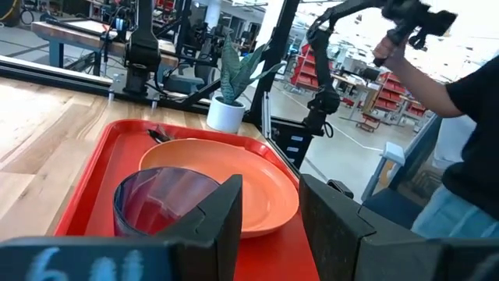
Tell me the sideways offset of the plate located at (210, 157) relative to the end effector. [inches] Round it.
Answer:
left: 4 inches
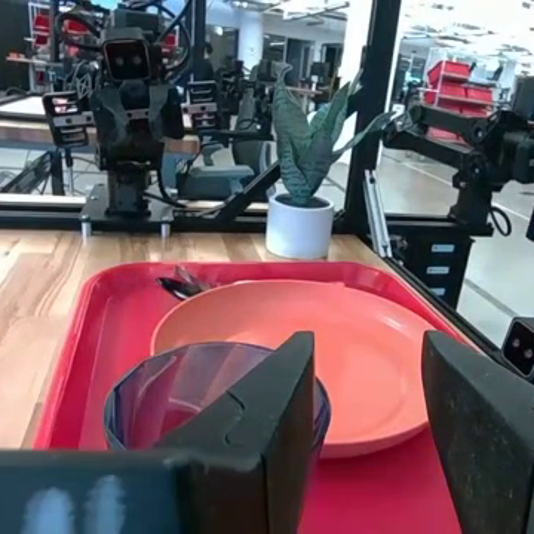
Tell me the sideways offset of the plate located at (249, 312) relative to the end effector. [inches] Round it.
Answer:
left: 4 inches
